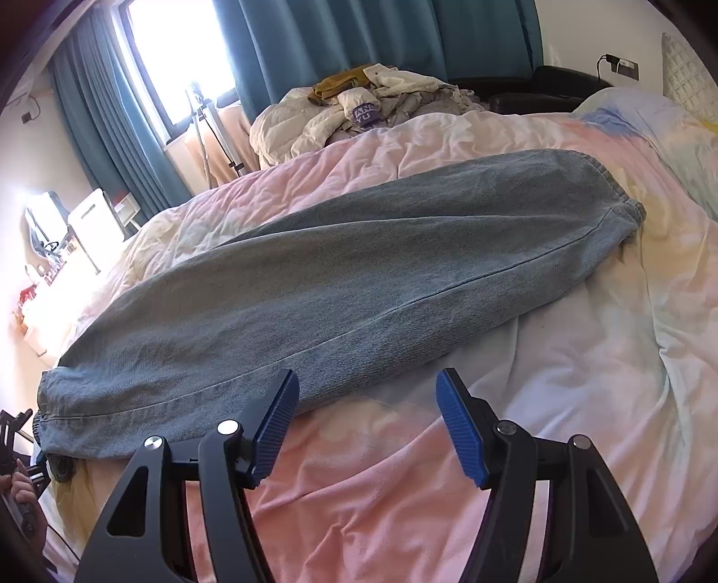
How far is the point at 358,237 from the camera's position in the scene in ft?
0.840

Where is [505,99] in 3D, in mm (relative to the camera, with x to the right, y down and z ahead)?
(465, -671, 639)

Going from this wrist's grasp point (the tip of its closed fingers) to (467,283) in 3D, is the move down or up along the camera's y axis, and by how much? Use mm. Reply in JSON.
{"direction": "up", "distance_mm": 52}

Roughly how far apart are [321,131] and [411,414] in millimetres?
1004

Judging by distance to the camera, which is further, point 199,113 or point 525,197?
point 199,113

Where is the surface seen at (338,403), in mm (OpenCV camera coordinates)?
(-19, 72, 185)

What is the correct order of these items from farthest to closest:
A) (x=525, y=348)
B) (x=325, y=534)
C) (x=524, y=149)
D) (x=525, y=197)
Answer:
(x=524, y=149) → (x=525, y=197) → (x=525, y=348) → (x=325, y=534)

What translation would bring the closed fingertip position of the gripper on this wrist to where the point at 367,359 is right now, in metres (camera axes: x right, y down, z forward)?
(0.001, 0.004, 0.062)

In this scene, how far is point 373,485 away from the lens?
5.50 inches

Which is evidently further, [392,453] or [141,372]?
[141,372]

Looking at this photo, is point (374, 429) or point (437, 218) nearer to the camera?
point (374, 429)

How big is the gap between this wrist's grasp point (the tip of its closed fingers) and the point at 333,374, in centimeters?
6.6

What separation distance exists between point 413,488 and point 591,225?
1.047ft

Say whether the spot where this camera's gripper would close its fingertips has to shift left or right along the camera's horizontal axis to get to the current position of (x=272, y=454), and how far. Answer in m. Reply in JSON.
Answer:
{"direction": "left", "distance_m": 0.032}

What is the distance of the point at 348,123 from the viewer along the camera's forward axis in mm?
861

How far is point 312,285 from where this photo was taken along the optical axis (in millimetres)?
247

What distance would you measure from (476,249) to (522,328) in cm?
8.6

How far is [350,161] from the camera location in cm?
43.9

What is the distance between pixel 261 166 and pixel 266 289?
94.4 cm

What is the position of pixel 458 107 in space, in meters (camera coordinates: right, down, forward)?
(0.365, -0.763, 0.837)

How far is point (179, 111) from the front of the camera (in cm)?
114.3

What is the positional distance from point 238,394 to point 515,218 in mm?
308

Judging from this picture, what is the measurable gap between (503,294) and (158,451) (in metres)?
0.244

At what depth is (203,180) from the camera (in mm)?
1406

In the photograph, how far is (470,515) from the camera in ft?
0.384

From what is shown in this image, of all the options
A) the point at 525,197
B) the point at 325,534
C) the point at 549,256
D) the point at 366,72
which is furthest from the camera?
the point at 366,72

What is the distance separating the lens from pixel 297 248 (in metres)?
0.266
